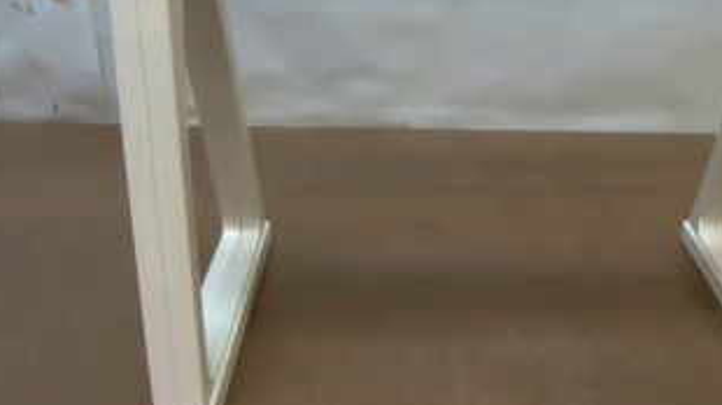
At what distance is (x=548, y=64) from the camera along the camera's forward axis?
2.000ft

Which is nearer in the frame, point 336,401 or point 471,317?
point 336,401

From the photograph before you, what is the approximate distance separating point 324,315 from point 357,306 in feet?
0.062

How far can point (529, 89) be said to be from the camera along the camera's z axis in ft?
2.035

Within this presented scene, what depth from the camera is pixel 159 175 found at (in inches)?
12.46

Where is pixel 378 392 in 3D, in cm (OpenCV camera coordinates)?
(0.9, 9.1, 36.6)

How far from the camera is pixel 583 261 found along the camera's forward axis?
0.454 meters

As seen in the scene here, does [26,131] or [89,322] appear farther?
[26,131]

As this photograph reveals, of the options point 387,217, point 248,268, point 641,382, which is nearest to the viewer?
point 641,382

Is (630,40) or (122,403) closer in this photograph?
(122,403)

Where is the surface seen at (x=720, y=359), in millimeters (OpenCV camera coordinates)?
(186, 81, 368)

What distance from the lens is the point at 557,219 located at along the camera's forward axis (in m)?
0.501

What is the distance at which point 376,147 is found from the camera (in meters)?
0.608

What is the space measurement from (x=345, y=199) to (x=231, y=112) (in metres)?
0.140

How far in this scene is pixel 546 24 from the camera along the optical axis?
1.958 ft

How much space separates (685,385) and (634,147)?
287 millimetres

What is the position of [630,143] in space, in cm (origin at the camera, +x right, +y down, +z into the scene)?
(22.0, -4.9, 60.2)

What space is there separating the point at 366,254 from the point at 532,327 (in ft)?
0.387

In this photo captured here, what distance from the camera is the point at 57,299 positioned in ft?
1.454

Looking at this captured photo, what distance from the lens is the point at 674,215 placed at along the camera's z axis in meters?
0.501

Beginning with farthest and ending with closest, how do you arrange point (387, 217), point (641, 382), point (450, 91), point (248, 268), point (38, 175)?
point (450, 91)
point (38, 175)
point (387, 217)
point (248, 268)
point (641, 382)

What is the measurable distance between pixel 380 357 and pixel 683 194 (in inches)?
10.77

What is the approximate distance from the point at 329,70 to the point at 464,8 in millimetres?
118
